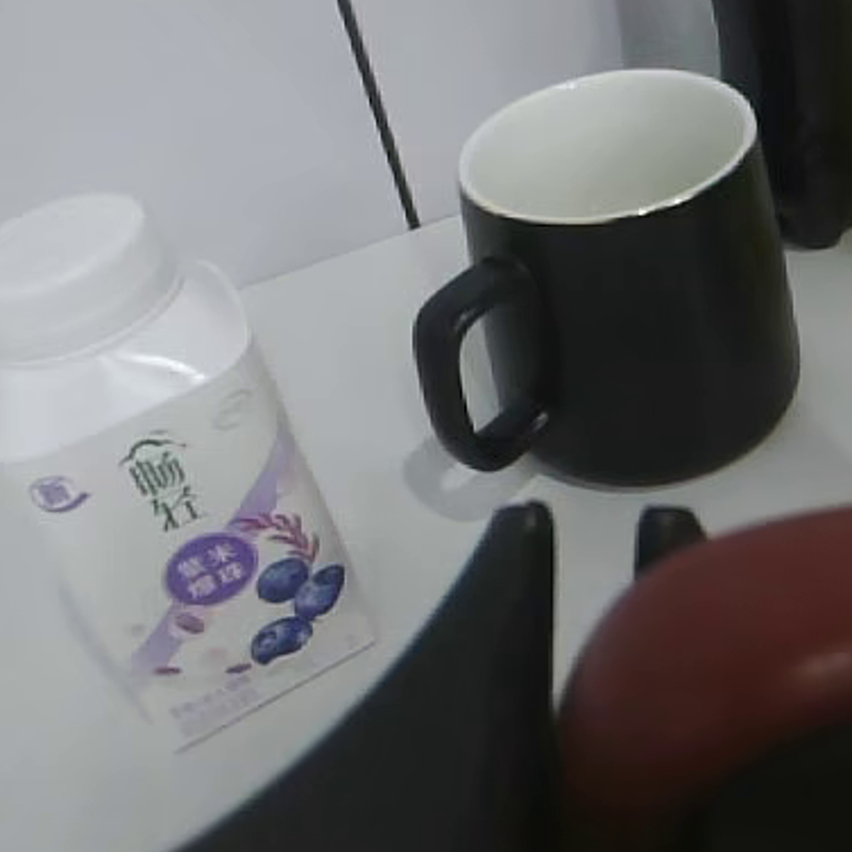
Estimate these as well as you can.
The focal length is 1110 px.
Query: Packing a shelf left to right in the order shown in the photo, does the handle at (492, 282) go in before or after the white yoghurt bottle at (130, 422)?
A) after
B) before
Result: A)
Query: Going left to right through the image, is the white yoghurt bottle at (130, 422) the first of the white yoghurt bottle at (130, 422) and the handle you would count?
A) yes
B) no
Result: A)
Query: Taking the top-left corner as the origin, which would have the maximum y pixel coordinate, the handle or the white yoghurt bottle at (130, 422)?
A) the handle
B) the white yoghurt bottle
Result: B)
